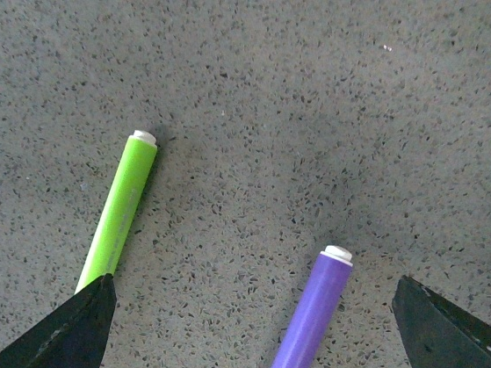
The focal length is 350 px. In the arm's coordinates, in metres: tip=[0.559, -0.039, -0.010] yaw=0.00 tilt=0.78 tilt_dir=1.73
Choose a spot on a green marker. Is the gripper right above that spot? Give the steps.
Green marker: at (140, 149)
Spot straight below the gripper: (258, 295)
Offset right in the image ≈ -0.055 m
Offset up in the image ≈ 0.069 m
Image right, in the arm's axes = (cos(yaw), sin(yaw)) = (cos(0.00), sin(0.00)) = (1.000, 0.000)
Image up, in the arm's axes = (-sin(yaw), cos(yaw)) = (0.000, 1.000)
Move = offset right * image right + offset up * image up = -0.055 * (1.000, 0.000) + 0.069 * (0.000, 1.000) = (-0.055, 0.069) m
Target = tip + move = (0.559, -0.039) + (-0.055, 0.069) = (0.504, 0.030) m
Length of the move = sqrt((-0.055)^2 + 0.069^2) = 0.088 m
Lined up (within 0.02 m)? 0.088 >= 0.02, so no
